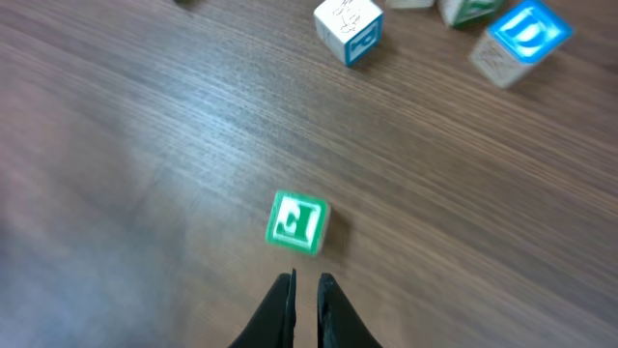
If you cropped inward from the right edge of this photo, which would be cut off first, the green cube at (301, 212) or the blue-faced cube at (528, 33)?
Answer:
the blue-faced cube
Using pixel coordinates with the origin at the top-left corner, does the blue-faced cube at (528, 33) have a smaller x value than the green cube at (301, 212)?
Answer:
no
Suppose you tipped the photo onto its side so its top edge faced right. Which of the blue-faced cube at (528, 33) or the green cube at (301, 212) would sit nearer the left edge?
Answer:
the green cube
